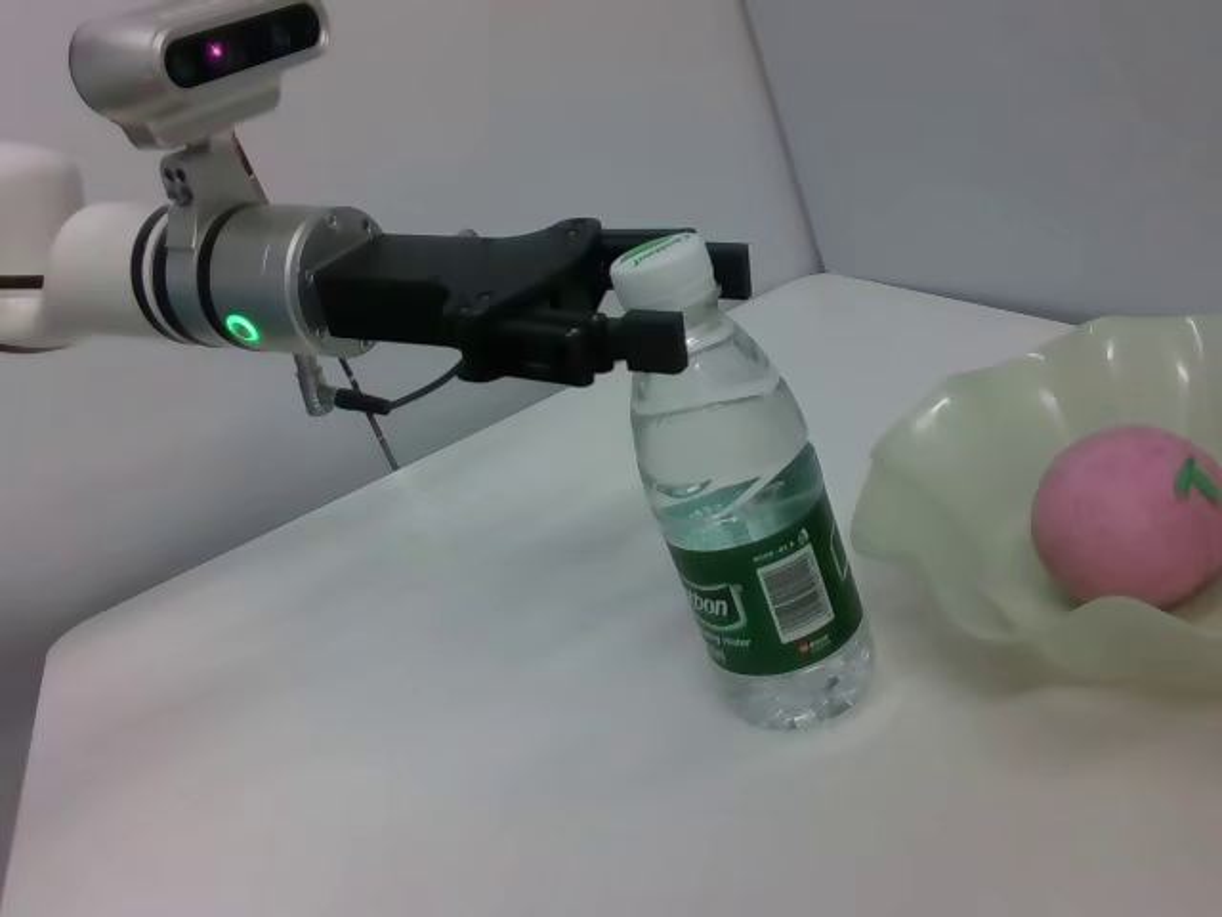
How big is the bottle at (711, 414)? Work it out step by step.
Actual size ≈ 17.9 cm
Edges: (654, 243), (814, 723)
Size in the image = √((814 − 654)² + (723 − 243)²) = 506 px
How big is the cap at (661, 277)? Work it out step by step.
Actual size ≈ 3.0 cm
Edges: (617, 292), (710, 262)
Size in the image = √((710 − 617)² + (292 − 262)²) = 98 px
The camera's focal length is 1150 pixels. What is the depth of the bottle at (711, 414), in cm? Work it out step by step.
Distance from the camera = focal length × actual size / size in the image = 1150 × 17.9 / 506 = 40.7 cm
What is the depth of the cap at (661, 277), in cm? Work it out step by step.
Distance from the camera = focal length × actual size / size in the image = 1150 × 3.0 / 98 = 35.2 cm
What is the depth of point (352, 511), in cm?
76.1
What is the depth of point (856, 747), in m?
0.40
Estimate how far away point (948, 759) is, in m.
0.38
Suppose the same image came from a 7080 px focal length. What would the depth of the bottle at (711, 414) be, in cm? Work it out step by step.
Distance from the camera = focal length × actual size / size in the image = 7080 × 17.9 / 506 = 250.5 cm
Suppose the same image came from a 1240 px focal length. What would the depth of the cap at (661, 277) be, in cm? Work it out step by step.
Distance from the camera = focal length × actual size / size in the image = 1240 × 3.0 / 98 = 38.0 cm
